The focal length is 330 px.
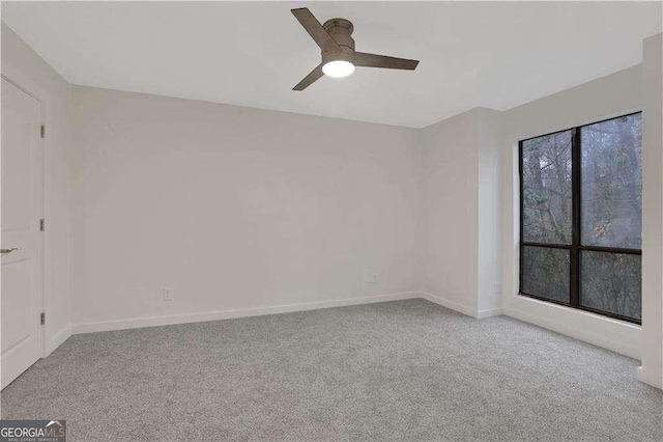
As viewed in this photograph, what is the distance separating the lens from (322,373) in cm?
252

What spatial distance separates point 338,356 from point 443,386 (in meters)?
0.88

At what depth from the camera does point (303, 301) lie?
421 cm

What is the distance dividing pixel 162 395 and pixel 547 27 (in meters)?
3.63

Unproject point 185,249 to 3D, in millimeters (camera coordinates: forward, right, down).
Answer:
(3684, -1615, 316)

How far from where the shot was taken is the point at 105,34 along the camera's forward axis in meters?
2.40

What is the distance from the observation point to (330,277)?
4355 millimetres

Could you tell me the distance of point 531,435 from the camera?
5.95ft

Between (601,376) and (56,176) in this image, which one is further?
(56,176)

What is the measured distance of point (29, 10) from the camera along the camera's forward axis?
7.04 ft

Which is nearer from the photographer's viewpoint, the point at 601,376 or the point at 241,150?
the point at 601,376

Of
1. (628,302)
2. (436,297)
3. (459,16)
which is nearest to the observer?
(459,16)

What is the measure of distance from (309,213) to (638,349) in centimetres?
340

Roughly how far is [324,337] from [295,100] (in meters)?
2.56

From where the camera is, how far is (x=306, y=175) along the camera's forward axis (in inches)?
166

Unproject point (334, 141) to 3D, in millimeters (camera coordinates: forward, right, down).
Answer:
(4371, 34, -1043)

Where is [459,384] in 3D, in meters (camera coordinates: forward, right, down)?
(2.35, 0.90, 1.15)

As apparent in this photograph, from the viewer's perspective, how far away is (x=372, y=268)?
461 centimetres

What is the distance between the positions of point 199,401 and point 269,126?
2991 millimetres

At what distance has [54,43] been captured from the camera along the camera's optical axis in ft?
8.28

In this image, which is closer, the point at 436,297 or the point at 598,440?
the point at 598,440

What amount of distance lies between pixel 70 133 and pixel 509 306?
5129 millimetres

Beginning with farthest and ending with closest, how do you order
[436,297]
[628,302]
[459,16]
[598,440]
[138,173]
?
[436,297], [138,173], [628,302], [459,16], [598,440]
